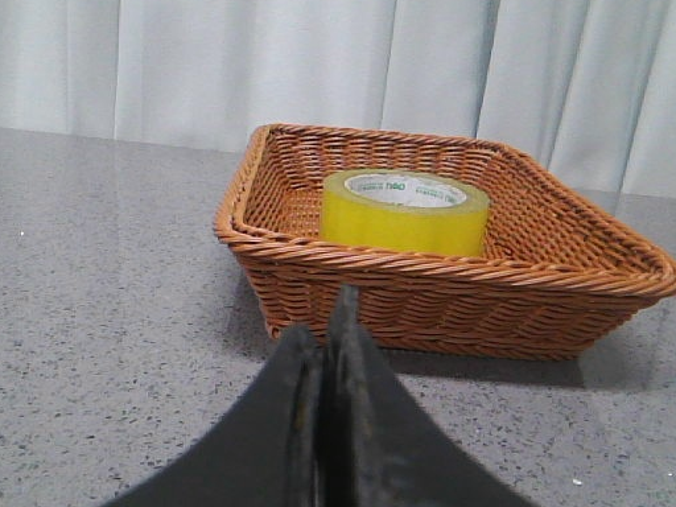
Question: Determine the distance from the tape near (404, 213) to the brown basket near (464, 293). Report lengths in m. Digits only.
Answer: 0.087

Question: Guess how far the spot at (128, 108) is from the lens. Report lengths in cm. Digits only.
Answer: 76.1

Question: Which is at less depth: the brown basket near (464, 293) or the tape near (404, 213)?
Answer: brown basket

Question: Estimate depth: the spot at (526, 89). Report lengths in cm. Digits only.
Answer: 75.2

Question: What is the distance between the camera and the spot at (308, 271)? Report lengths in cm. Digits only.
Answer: 30.6

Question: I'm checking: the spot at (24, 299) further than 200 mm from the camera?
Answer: Yes.

